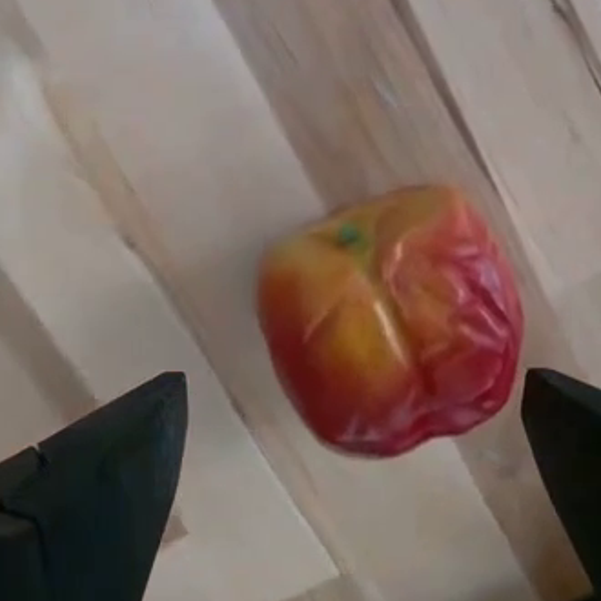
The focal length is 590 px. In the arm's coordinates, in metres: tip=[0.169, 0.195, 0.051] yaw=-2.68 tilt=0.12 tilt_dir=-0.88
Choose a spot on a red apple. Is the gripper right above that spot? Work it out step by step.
Red apple: at (392, 319)
Going straight down, the gripper lands at: (365, 367)
Error right in the image ≈ 0.005 m
Error up in the image ≈ 0.011 m
Image right, in the arm's axes = (cos(yaw), sin(yaw)) = (cos(-2.68), sin(-2.68)) = (-0.895, -0.445)
Image up, in the arm's axes = (-sin(yaw), cos(yaw)) = (0.445, -0.895)
Move = error right × image right + error up × image up = 0.005 × (-0.895, -0.445) + 0.011 × (0.445, -0.895) = (0.000, -0.012) m
New position = tip + move = (0.169, 0.195) + (0.000, -0.012) = (0.169, 0.183) m
Distance to move = √(0.000² + (-0.012)²) = 0.012 m
Lined up (within 0.02 m)? 0.012 < 0.02, so yes
